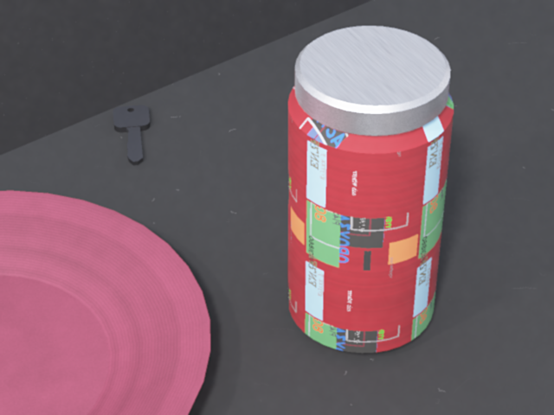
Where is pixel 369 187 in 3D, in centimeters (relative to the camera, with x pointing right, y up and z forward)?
(3.8, 0.8, 53.3)

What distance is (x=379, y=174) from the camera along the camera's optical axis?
529 millimetres

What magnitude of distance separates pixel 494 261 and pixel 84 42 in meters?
0.619

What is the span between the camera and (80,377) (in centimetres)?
58.7

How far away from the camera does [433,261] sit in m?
0.583

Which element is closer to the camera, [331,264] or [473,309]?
[331,264]

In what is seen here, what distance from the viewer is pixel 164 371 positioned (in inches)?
22.69

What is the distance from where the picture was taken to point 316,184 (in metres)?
0.544

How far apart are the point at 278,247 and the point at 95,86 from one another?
0.588 metres

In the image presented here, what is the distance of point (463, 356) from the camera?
602 millimetres

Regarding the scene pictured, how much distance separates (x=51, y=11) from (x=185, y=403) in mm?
652

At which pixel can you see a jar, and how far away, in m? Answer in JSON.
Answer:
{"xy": [366, 186], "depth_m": 0.533}

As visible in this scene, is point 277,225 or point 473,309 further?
point 277,225

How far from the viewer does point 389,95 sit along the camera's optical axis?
51.9cm

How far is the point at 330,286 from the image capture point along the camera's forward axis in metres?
0.575

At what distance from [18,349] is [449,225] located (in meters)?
0.230

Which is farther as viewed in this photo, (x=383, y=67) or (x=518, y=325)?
(x=518, y=325)

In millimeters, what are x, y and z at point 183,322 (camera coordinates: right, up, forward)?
(-43, -53, 597)
